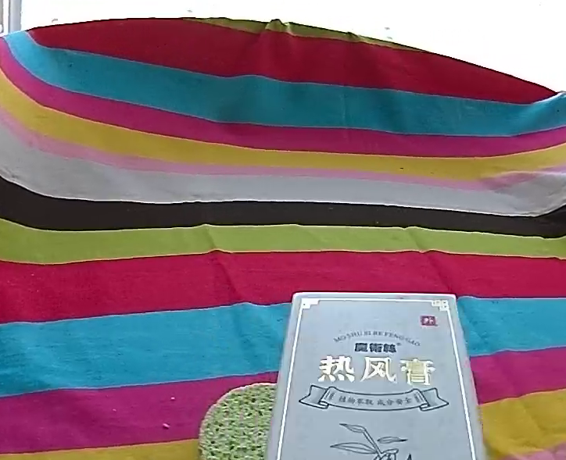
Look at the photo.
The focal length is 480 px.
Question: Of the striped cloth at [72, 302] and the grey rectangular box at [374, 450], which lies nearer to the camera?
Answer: The closer one is the grey rectangular box.

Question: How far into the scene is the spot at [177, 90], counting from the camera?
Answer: I'd say 577 mm.

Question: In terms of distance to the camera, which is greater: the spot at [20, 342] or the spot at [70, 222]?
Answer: I'd go with the spot at [70, 222].

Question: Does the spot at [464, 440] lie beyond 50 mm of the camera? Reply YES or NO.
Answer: YES.

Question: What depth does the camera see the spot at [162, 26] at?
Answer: The depth is 563 mm.

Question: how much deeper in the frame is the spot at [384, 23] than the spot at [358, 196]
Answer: 133 mm.

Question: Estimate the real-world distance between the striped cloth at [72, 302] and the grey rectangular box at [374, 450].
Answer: Estimated: 290 mm.

